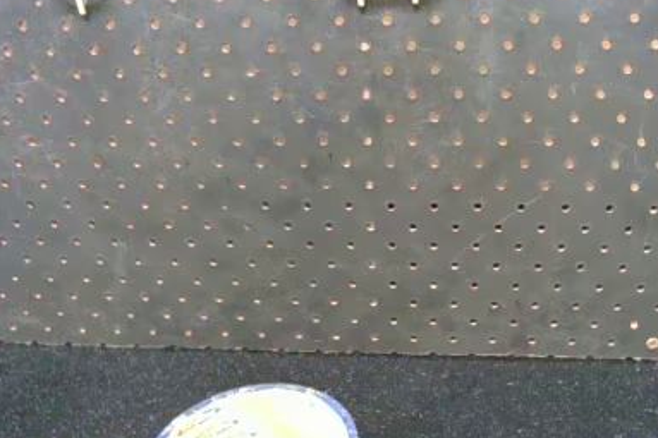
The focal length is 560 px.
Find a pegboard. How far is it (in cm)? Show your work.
Location: (595, 164)
Edges: (410, 6), (410, 352)
Size in pixels = 352 − 6 = 346 px
Real size ≈ 21.1 cm
Depth = focal length × real size / size in pixels = 560 × 21.1 / 346 = 34.2 cm
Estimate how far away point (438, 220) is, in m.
0.342
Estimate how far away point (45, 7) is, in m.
0.309
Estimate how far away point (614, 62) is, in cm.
29.8
